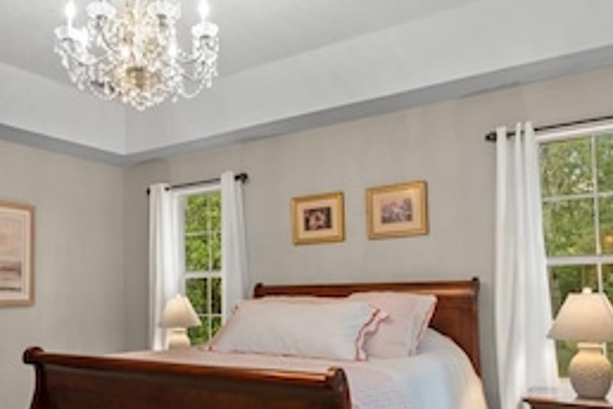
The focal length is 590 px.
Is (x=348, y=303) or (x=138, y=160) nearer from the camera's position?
(x=348, y=303)

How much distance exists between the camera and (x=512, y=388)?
3.64 meters

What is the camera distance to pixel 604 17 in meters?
3.59

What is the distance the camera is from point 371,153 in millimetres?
4486

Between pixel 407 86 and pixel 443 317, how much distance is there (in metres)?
1.46

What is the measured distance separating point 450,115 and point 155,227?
2486 mm

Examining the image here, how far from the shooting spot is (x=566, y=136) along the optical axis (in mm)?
3953

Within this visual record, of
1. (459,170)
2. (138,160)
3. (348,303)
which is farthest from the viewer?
(138,160)

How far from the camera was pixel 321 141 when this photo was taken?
4.67 metres

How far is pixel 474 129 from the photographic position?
419 centimetres

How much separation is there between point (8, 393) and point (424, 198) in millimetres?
3411

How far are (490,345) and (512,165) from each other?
112cm

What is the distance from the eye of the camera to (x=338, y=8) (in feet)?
12.0

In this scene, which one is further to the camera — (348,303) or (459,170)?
(459,170)

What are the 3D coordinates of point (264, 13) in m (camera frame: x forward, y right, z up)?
(3.65, -0.29, 1.04)

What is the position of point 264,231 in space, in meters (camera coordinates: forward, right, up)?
(4.76, -0.37, -0.26)

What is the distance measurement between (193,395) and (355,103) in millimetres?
2559

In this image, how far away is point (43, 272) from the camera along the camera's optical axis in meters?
4.58

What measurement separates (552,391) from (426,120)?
1908mm

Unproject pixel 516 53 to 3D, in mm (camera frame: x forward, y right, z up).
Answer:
(3784, 1105, 769)

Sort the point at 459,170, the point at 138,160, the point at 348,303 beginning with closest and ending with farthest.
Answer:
1. the point at 348,303
2. the point at 459,170
3. the point at 138,160

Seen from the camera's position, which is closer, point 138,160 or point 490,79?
point 490,79

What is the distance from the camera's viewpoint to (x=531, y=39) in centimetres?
375
